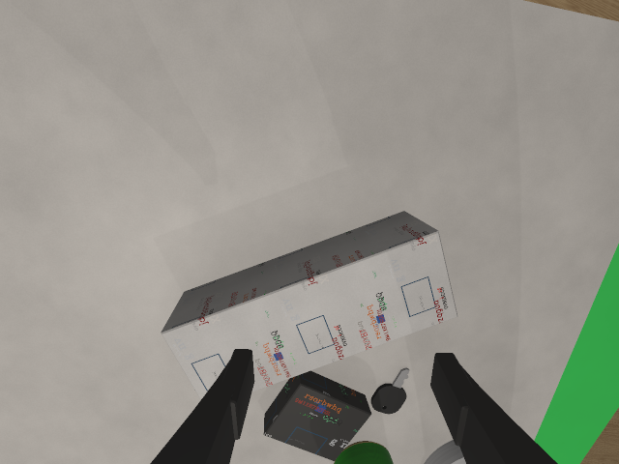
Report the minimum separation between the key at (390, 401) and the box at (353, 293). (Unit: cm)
Roughly 7.2 centimetres
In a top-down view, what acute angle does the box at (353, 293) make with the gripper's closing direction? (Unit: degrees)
Roughly 19 degrees
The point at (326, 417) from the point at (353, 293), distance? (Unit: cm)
Roughly 12.5 centimetres
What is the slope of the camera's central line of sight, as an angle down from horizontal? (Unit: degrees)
Roughly 72 degrees
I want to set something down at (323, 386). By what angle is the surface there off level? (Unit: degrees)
Roughly 90 degrees
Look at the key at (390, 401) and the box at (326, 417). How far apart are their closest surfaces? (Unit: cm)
Roughly 0.7 centimetres
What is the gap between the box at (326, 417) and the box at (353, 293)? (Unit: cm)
Roughly 3.3 centimetres
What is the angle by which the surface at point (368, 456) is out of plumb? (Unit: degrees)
Roughly 0 degrees
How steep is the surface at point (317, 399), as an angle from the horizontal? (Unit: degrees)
Roughly 0 degrees
